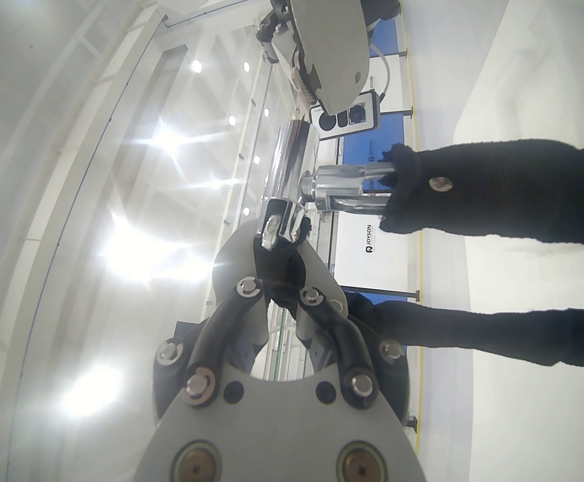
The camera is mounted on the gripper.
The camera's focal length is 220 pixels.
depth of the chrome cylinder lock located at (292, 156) about 11.0 cm
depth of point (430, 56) about 254.2 cm
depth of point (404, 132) about 324.8 cm
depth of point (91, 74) about 367.1 cm
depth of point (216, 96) about 434.0 cm
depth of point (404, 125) about 327.2 cm
